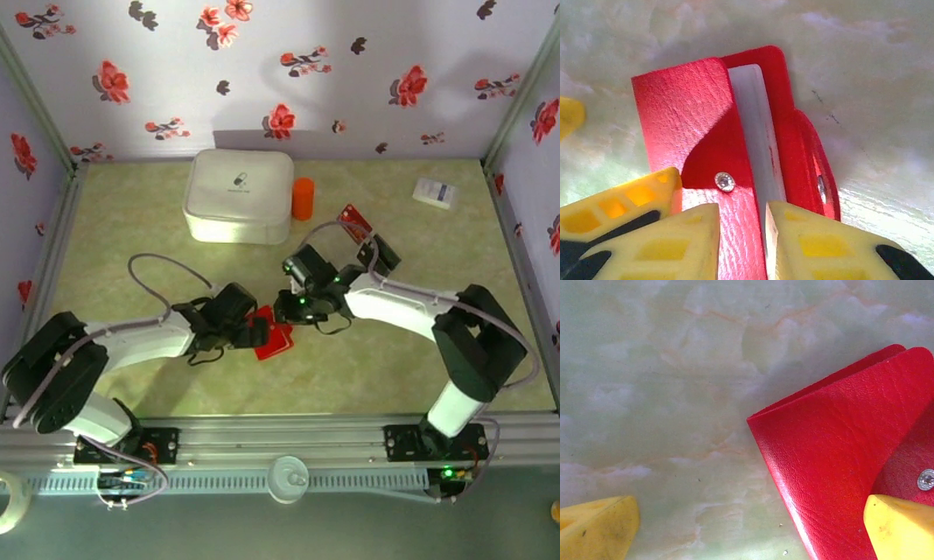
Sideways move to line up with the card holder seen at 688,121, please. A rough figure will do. 23 millimeters to the left.
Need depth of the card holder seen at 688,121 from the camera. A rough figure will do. 135 millimeters.
